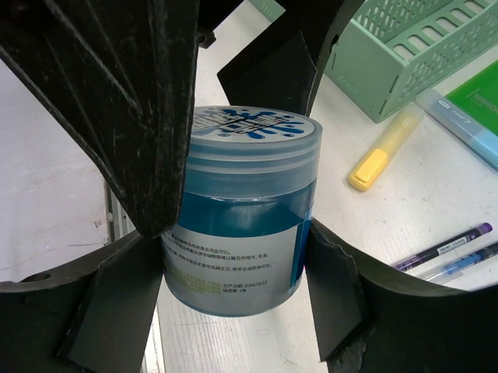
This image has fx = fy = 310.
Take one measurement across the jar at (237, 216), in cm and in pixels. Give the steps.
Actual size ≈ 8.5 cm
Edges: (223, 316), (254, 107)
Size in the image = √((254 − 223)² + (316 − 107)²) = 211 px
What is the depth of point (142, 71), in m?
0.068
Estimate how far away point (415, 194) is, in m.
0.308
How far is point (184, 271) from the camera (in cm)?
11.1
